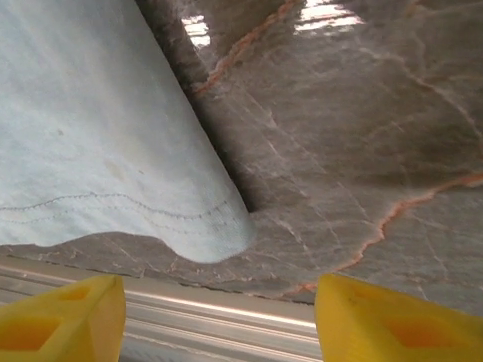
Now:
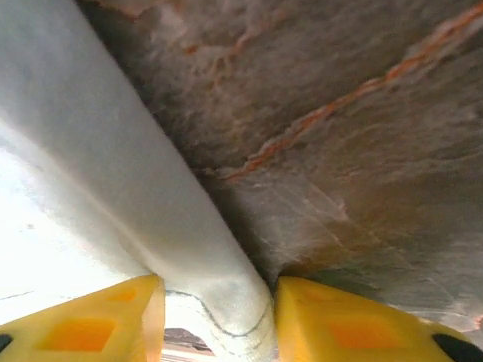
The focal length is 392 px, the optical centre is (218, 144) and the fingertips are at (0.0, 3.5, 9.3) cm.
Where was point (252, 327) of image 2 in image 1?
[211, 208]
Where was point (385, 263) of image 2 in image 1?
[307, 169]
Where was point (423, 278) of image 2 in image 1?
[334, 183]
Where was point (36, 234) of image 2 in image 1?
[65, 140]
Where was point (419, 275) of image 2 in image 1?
[331, 180]
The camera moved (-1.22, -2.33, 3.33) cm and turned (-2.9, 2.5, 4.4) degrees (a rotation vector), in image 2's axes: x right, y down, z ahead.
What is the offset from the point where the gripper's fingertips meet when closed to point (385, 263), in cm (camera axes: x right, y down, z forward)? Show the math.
Match in image 1: (307, 169)
Lens distortion: small
Without the rotation = (307, 169) rotated by (2.9, -2.5, -4.4) degrees = (290, 143)
Disparity in y = 143 - 263 = -120 px
Pixels from centre = 143 - 144 = -1 px
Depth = (focal length · move down - pixels from centre · move ahead) / disparity = (392 · (-2.33) - (-1) · 3.33) / (-120) = (-913.36 - (-3.33)) / (-120) = -910.03 / (-120) = 7.6 cm
Right of the camera = (x - centre x) · depth / focal length = (385 - 218) · 7.6 / 392 = 3.2 cm
Down from the camera = (y - centre y) · depth / focal length = (263 - 144) · 7.6 / 392 = 2.3 cm
Offset = (right, down, depth) - fingertips = (3.2, 2.3, 7.6) - (0.0, 3.5, 9.3) = (3.2, -1.2, -1.7) cm
Between the fingers? no
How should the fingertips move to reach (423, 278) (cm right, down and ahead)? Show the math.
Match in image 1: (334, 183)
Lens distortion: small
Without the rotation = (334, 183) rotated by (2.9, -2.5, -4.4) degrees = (317, 155)
Disparity in y = 155 - 278 = -123 px
Pixels from centre = 155 - 144 = 11 px
Depth = (focal length · move down - pixels from centre · move ahead) / disparity = (392 · (-2.33) - 11 · 3.33) / (-123) = (-913.36 - 36.63) / (-123) = -949.99 / (-123) = 7.7 cm
Right of the camera = (x - centre x) · depth / focal length = (423 - 218) · 7.7 / 392 = 4.0 cm
Down from the camera = (y - centre y) · depth / focal length = (278 - 144) · 7.7 / 392 = 2.6 cm
Offset = (right, down, depth) - fingertips = (4.0, 2.6, 7.7) - (0.0, 3.5, 9.3) = (4.0, -0.9, -1.6) cm
Between the fingers? maybe
